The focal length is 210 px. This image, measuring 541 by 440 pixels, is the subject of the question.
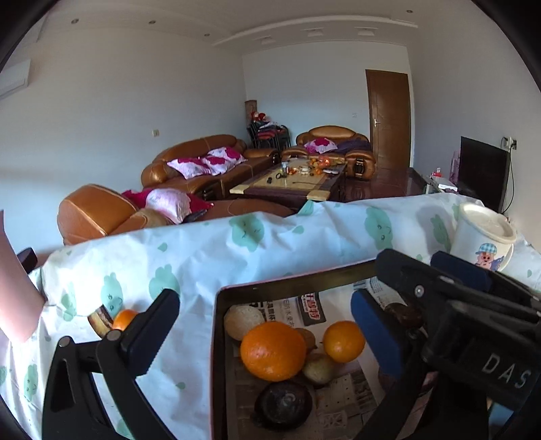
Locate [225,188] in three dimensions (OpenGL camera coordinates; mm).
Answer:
(-433, 484, -2252)

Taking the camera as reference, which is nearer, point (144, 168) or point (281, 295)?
point (281, 295)

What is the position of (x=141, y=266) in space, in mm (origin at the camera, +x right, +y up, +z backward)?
(-156, -44, -228)

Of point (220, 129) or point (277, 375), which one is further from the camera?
point (220, 129)

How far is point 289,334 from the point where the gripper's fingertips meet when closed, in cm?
4.1

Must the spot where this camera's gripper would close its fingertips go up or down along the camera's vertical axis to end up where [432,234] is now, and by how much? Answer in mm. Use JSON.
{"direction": "up", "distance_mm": 31}

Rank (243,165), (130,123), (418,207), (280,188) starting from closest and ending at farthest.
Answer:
(418,207) < (280,188) < (130,123) < (243,165)

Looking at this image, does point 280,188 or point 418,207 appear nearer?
point 418,207

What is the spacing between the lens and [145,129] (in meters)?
2.11

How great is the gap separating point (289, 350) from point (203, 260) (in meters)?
0.14

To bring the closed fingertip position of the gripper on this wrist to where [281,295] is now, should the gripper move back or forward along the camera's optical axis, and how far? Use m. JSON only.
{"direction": "forward", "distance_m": 0.070}

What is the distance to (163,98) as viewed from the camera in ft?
7.22

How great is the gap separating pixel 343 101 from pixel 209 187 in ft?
10.63

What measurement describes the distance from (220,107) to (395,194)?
10.930 ft

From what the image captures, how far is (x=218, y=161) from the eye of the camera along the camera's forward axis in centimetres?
254.1

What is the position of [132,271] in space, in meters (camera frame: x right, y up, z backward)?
(-0.172, -0.052, -0.227)

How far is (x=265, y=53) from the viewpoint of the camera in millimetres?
3255

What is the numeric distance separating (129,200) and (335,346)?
1239 mm

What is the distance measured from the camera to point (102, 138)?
160.8cm

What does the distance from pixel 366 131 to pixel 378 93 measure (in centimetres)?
88.1

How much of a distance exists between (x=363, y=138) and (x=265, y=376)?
3.95 meters

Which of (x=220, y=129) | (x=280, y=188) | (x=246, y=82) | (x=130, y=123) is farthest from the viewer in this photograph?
(x=246, y=82)

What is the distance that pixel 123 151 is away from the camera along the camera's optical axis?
75.20 inches

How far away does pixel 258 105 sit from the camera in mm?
3943

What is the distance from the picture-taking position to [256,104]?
12.974 feet

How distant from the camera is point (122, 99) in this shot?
166.5cm

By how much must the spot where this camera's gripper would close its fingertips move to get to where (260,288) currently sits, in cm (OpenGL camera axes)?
(-0.3, -1.8, -5.8)
